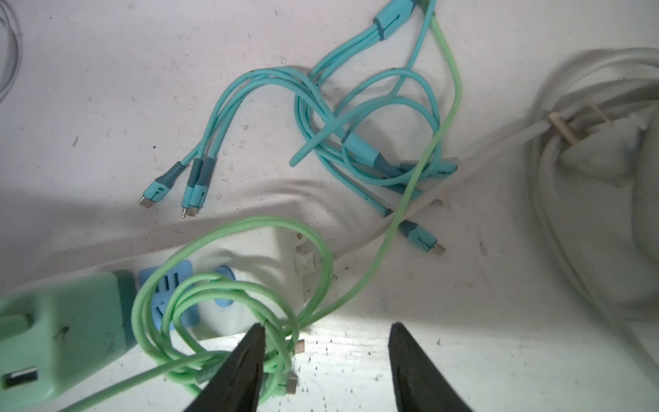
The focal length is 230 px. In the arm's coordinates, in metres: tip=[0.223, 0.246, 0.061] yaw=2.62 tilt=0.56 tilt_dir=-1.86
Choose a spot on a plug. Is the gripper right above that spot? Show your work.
Plug: at (53, 339)
Going straight down, the gripper lands at: (337, 294)
Error right in the picture ≈ -0.112 m
Error up in the picture ≈ -0.002 m
Picture right, in the arm's axes = (cos(yaw), sin(yaw)) = (cos(2.62), sin(2.62)) = (-0.867, 0.498)
Picture up, in the arm's axes = (-sin(yaw), cos(yaw)) = (-0.498, -0.867)
Move = error right × picture right + error up × picture up = -0.112 × (-0.867, 0.498) + (-0.002) × (-0.498, -0.867) = (0.098, -0.054) m
Target = tip + move = (0.223, 0.246) + (0.098, -0.054) = (0.321, 0.192) m
Distance to move = √(0.098² + (-0.054)²) = 0.112 m
Lined up (within 0.02 m)? 0.112 ≥ 0.02, so no
